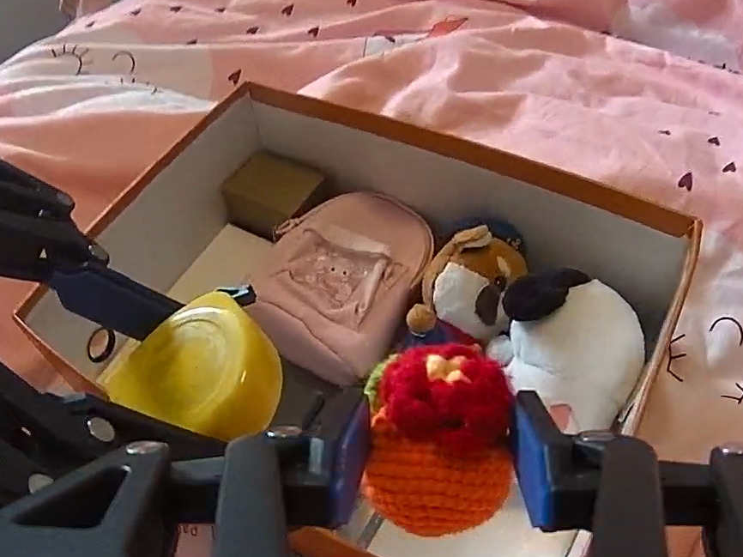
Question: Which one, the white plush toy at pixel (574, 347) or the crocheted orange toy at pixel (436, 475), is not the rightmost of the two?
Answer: The crocheted orange toy.

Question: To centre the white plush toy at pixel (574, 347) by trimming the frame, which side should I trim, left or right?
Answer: Left.

